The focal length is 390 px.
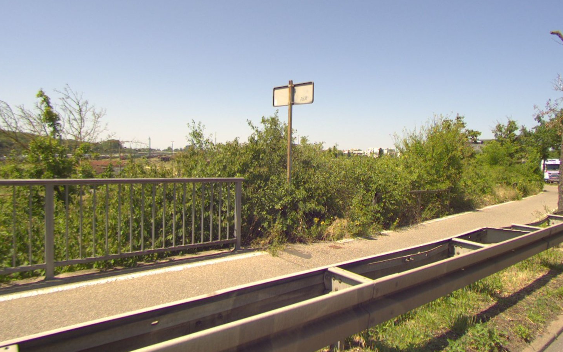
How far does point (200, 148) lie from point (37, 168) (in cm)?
439

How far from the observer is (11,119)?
822 centimetres

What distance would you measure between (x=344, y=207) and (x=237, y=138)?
119 inches

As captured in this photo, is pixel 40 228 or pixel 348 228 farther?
pixel 348 228

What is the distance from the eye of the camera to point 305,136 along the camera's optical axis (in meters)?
9.65

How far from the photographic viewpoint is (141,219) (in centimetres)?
498

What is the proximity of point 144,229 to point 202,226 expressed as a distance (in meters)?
0.81

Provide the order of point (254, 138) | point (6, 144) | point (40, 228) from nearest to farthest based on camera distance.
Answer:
1. point (40, 228)
2. point (254, 138)
3. point (6, 144)

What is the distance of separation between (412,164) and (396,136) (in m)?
2.24

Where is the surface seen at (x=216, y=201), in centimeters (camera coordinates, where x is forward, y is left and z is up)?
(577, 97, -37)

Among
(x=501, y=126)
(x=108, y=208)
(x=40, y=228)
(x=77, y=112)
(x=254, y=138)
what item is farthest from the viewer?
(x=501, y=126)

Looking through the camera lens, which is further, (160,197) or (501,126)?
(501,126)

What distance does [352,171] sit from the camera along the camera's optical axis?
794 centimetres

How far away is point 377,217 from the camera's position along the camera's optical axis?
27.3 ft

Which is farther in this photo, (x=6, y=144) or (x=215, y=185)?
(x=6, y=144)

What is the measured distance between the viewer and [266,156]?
7376 millimetres

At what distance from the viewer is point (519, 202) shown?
16663 millimetres

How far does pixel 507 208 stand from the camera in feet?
45.1

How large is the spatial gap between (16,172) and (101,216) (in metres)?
5.18

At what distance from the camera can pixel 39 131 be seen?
30.9 ft

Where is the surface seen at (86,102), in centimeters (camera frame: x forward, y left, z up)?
(1045, 535, 195)

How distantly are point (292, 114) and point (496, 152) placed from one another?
2446 centimetres

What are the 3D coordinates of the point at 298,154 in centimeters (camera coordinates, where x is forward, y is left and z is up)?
(821, -35, 45)
